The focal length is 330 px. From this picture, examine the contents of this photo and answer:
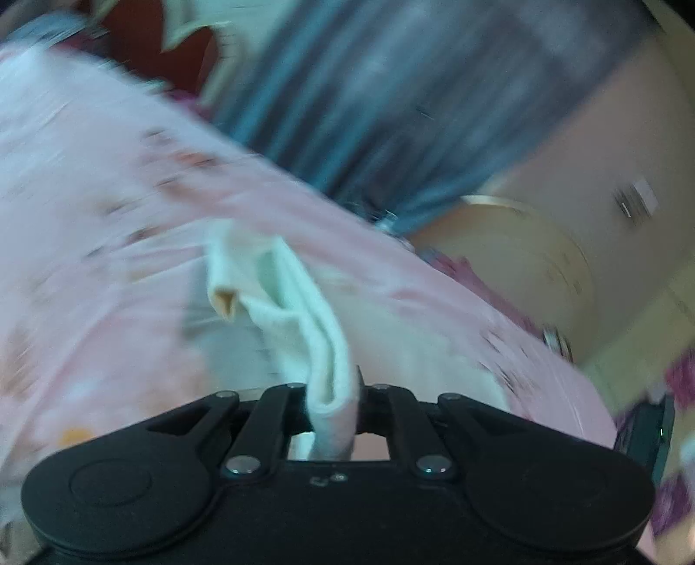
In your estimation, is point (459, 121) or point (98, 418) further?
point (459, 121)

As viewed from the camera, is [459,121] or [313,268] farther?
[459,121]

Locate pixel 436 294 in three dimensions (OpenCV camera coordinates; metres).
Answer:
(0.160, 0.000, 0.521)

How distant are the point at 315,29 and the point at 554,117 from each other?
4.224 ft

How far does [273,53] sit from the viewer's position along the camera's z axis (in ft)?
3.90

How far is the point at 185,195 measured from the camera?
309mm

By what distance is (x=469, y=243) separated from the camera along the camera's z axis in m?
1.70

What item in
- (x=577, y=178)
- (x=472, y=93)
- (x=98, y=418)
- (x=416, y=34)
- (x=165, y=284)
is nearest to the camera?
(x=98, y=418)

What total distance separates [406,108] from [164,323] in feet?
4.87

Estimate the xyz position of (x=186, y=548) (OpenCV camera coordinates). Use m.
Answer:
(-0.026, 0.042, 0.037)

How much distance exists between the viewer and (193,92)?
1304mm

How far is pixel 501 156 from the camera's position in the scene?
4.613 feet

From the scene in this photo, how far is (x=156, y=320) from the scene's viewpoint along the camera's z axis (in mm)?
196

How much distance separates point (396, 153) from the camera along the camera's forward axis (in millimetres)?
1457

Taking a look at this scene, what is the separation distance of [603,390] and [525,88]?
95.82 inches

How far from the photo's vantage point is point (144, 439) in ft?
0.20

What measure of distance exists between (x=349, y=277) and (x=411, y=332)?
0.10 metres

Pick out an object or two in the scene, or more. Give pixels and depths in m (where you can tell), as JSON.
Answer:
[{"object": "sheet", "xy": [87, 217], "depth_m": 0.208}, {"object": "white garment", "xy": [296, 313]}]
